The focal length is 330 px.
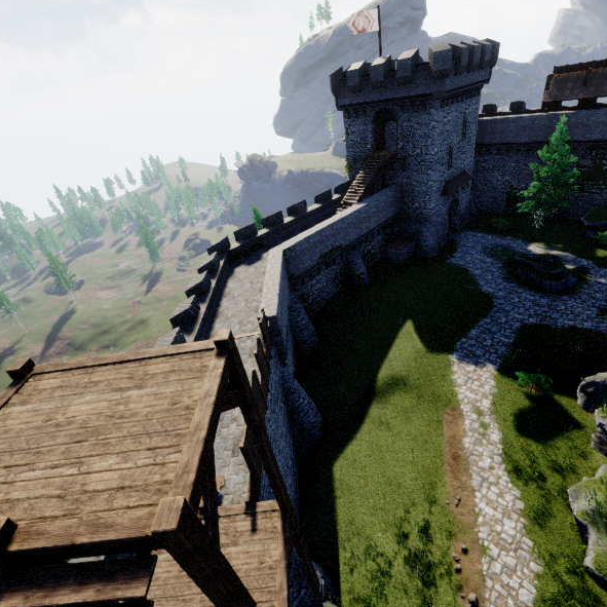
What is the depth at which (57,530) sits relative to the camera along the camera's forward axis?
364 centimetres

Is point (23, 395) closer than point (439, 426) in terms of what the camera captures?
Yes

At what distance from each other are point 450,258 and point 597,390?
720 inches

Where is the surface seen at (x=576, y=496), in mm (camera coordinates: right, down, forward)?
(10925, 7709, 13146)

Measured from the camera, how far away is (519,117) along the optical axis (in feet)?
112

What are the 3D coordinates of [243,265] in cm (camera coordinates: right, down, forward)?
(-447, -287, 2466)

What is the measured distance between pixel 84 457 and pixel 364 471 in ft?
53.3

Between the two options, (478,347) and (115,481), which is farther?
(478,347)

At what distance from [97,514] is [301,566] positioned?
11.0m

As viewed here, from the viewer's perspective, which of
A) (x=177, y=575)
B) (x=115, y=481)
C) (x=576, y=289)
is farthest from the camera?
(x=576, y=289)

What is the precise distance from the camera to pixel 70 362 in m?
6.28

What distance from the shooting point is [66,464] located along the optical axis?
4.41m

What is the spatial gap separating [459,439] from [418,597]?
7020mm

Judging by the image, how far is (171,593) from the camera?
26.0 ft

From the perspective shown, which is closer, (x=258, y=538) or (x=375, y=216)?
(x=258, y=538)

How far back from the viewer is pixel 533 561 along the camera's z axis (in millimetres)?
12061

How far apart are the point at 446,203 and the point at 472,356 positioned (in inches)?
753

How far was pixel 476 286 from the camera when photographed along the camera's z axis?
27.1 m

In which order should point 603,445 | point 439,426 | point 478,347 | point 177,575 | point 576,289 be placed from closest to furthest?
point 177,575, point 603,445, point 439,426, point 478,347, point 576,289

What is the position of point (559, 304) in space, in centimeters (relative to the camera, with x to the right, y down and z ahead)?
(1801, 5, 2300)

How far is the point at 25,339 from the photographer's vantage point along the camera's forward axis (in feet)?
251

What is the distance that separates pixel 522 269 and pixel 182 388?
2957 centimetres

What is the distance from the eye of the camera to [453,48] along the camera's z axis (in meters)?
25.7
